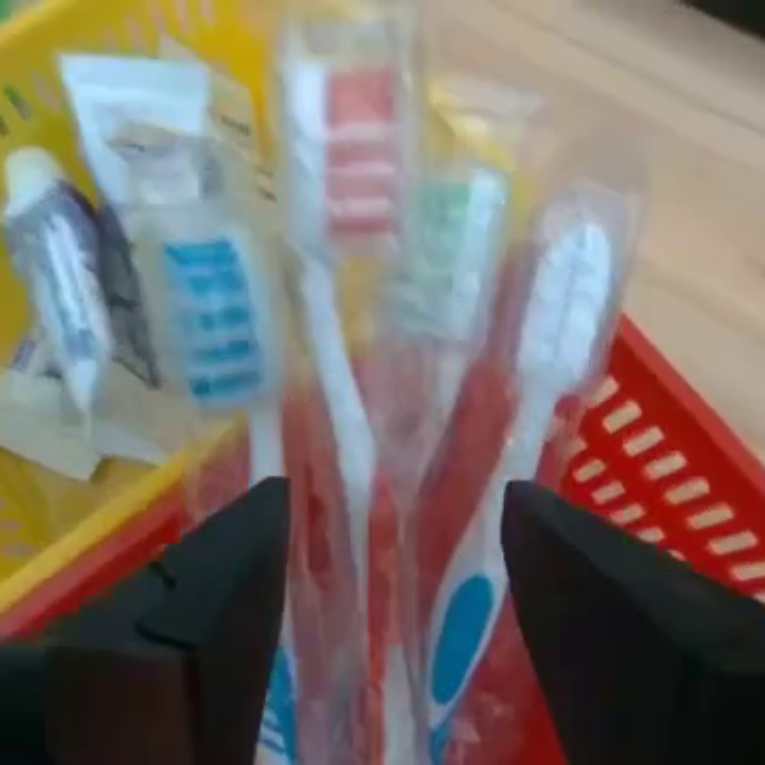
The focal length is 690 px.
Operator: Moving the gripper left: does that take it away from the toothbrush near column 570, row 304? (Y/N)
Robot: Y
Operator: Say the robot moves its gripper 50 mm forward in the direction it's pointing. Would the fingertips end up short of where they'd be level with the toothbrush near column 570, row 304? (Y/N)
Robot: N
Operator: Approaching the toothbrush near column 570, row 304: gripper down or up in the image?
Robot: Up
